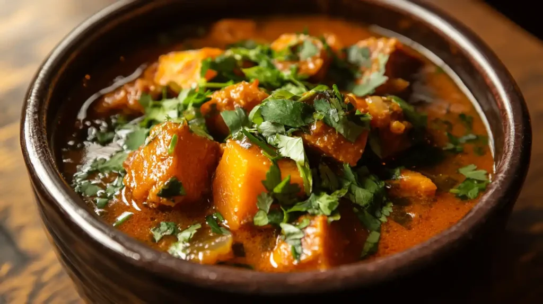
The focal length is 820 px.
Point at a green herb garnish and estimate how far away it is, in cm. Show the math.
Position in the image: (471, 182)
Endpoints: (458, 196), (482, 169)
Apparent size = sqrt((482 - 458)^2 + (196 - 169)^2) = 36 px
Actual size: about 1.2 cm
Depth = focal length * actual size / apparent size = 820 * 1.2 / 36 = 27.3 cm
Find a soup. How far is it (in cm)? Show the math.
Position in the image: (278, 146)
Endpoints: (60, 143), (487, 146)
Apparent size = sqrt((487 - 60)^2 + (146 - 143)^2) = 427 px
Actual size: about 13.8 cm
Depth = focal length * actual size / apparent size = 820 * 13.8 / 427 = 26.5 cm
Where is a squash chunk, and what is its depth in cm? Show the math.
Position in the image: (172, 166)
Endpoints: (127, 188), (218, 143)
Apparent size = sqrt((218 - 127)^2 + (188 - 143)^2) = 102 px
Actual size: about 3.2 cm
Depth = focal length * actual size / apparent size = 820 * 3.2 / 102 = 25.7 cm
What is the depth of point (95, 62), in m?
0.319
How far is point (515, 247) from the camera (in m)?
0.300
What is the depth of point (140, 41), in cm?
34.1
